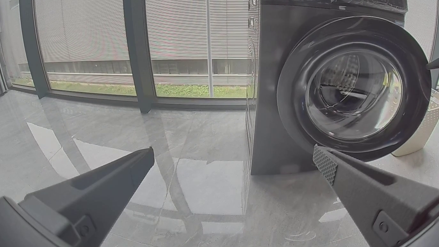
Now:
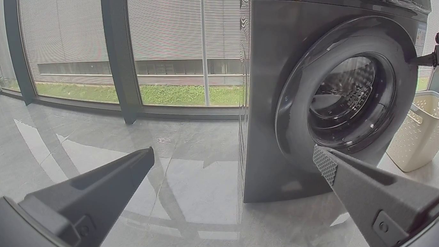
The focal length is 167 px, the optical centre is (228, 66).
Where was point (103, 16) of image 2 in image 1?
[124, 14]
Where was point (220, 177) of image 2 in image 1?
[230, 155]
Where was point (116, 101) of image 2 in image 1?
[132, 93]
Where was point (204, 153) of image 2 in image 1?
[215, 137]
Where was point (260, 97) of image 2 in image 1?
[266, 76]
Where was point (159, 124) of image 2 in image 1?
[172, 113]
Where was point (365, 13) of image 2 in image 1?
[346, 14]
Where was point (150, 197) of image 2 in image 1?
[168, 173]
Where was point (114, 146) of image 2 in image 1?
[129, 134]
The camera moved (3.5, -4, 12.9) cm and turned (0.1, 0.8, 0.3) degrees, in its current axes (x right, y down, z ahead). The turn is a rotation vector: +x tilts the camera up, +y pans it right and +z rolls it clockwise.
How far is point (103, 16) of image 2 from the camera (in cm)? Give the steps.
In image 1: (124, 14)
Lens distortion: too large to triangulate
Depth ~ 79.4 cm
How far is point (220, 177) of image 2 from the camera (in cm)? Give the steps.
In image 1: (230, 155)
Lens distortion: too large to triangulate
Depth ~ 66.9 cm
